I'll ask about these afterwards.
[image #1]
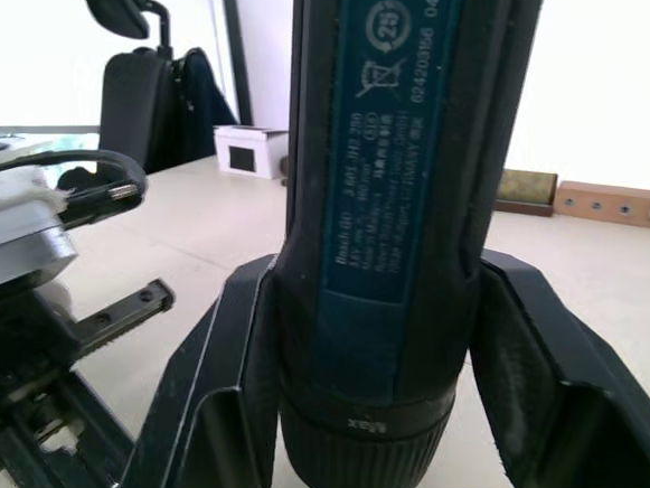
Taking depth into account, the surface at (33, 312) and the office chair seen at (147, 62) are 33.1 in apart.
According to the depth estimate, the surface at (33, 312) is 5.5 in from the camera.
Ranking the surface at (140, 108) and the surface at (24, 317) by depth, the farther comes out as the surface at (140, 108).
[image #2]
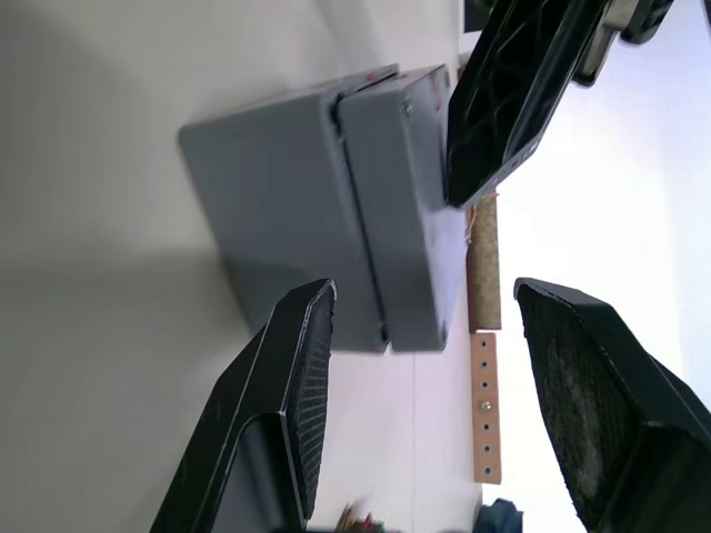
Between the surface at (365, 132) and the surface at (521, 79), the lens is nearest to the surface at (365, 132).
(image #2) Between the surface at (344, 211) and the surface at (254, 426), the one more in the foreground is the surface at (254, 426).
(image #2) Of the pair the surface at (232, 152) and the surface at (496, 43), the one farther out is the surface at (496, 43).
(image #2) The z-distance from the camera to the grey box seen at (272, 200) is 4.2 in.
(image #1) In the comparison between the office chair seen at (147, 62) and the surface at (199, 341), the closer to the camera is the surface at (199, 341).
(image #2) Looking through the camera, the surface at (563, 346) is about 3.0 in away.
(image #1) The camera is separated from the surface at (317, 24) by 2.4 in.
